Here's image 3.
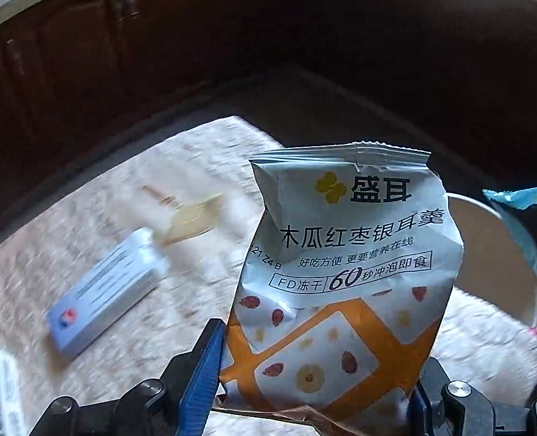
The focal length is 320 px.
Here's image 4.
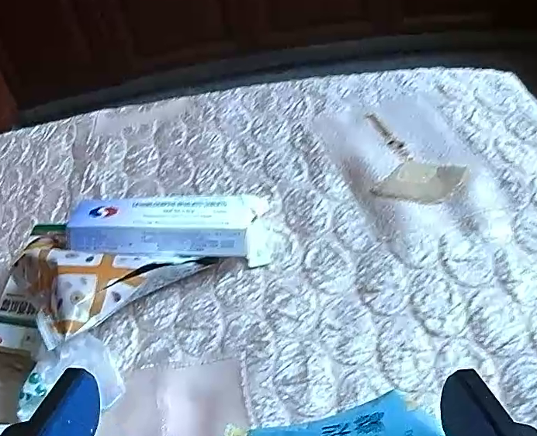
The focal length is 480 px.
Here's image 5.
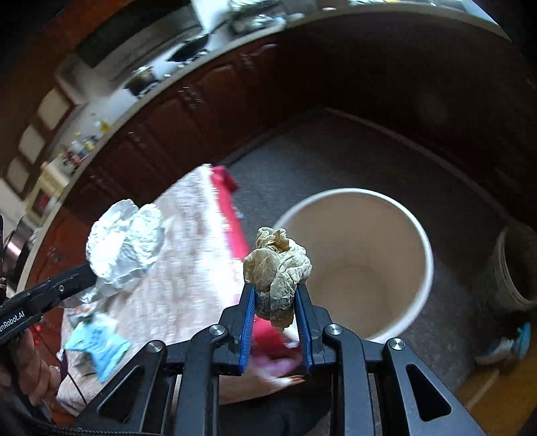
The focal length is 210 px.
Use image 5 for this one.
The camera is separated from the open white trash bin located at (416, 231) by 262 mm.
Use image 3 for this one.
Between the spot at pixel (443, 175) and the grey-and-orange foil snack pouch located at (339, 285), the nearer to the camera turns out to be the grey-and-orange foil snack pouch located at (339, 285).
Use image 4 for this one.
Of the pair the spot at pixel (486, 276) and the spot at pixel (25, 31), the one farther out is the spot at pixel (25, 31).
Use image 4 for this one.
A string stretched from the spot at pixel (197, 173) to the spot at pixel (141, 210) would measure 84 mm.
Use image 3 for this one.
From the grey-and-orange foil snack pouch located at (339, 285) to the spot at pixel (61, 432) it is 96 mm.
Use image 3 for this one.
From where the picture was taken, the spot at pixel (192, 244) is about 285 mm away.
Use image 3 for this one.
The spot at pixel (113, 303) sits 232 mm from the camera.
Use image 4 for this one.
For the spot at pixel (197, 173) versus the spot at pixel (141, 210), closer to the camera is the spot at pixel (141, 210).
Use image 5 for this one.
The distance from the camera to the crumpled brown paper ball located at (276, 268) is 119 mm.
